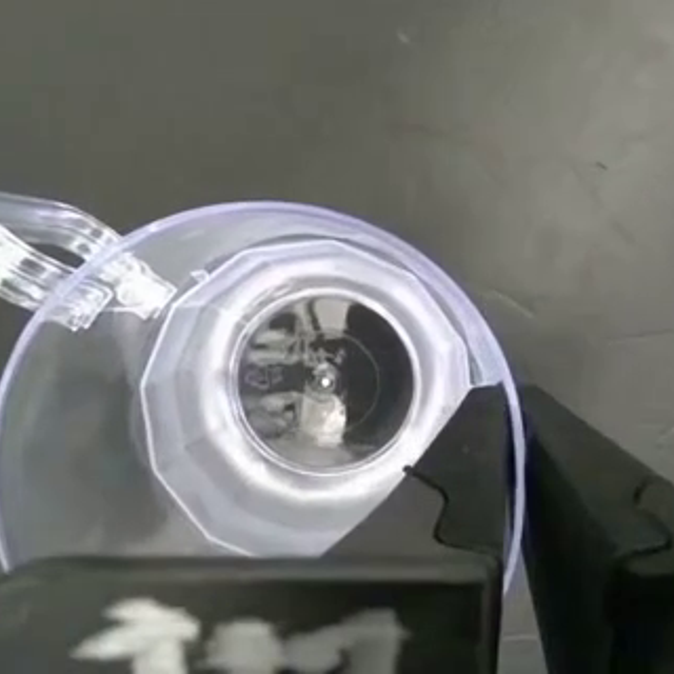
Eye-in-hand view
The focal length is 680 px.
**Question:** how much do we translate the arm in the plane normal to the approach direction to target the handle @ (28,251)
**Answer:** Left 4.4 inches; up 0.3 inches

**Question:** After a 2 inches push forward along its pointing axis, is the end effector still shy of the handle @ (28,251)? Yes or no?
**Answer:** Yes

